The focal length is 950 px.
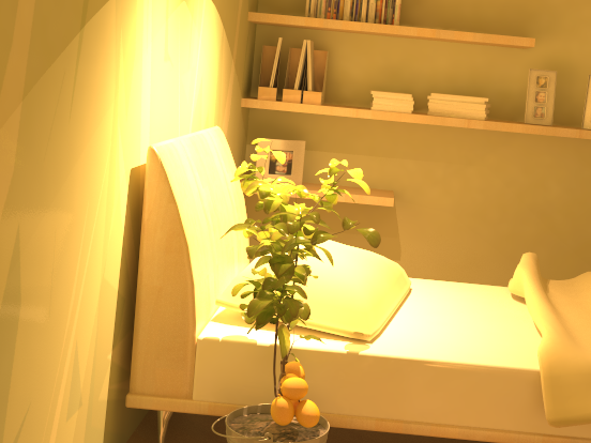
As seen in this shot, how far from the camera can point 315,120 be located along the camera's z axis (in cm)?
470

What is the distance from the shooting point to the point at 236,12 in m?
4.01

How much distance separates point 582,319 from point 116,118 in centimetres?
160

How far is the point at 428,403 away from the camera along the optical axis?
8.55 feet

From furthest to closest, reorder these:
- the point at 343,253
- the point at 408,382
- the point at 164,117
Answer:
1. the point at 343,253
2. the point at 164,117
3. the point at 408,382

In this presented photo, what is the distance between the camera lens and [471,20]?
14.9 ft

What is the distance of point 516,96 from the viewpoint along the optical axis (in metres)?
4.59

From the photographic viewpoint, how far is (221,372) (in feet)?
8.68

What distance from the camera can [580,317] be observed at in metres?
3.03

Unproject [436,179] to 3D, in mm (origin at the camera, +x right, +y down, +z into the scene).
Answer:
(701, -210, 4689)

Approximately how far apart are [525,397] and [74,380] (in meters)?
1.18

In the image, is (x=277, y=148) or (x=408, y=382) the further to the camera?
(x=277, y=148)

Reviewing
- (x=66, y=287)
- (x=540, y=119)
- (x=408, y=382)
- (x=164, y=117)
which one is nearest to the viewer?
(x=66, y=287)

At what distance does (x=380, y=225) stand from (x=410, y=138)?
46 cm

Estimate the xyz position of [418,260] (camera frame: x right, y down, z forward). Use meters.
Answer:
(0.62, 0.20, 4.76)

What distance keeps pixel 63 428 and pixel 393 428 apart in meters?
0.88

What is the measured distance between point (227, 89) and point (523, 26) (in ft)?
5.08

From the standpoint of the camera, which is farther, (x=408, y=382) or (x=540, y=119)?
(x=540, y=119)

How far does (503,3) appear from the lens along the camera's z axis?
453cm

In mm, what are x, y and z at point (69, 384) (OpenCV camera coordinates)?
(-515, 371, 2256)

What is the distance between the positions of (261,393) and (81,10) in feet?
3.80

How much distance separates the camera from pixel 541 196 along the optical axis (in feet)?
15.3
